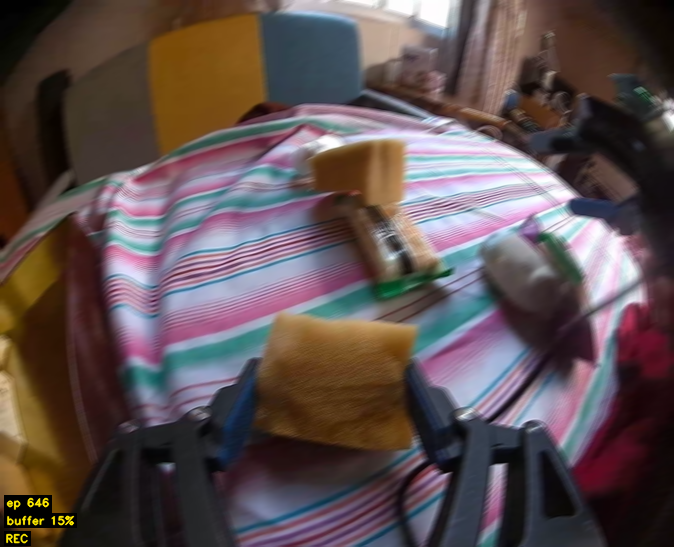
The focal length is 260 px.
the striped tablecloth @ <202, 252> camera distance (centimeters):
18.0
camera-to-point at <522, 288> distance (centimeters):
15.5
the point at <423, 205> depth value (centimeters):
25.7
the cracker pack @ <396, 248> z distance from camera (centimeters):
17.5
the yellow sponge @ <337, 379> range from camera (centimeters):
10.2
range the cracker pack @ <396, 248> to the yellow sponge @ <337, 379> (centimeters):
10.8
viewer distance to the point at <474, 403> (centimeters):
12.7
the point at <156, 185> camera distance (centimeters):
26.5
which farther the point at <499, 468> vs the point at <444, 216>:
point at <444, 216>
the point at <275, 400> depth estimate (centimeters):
10.0
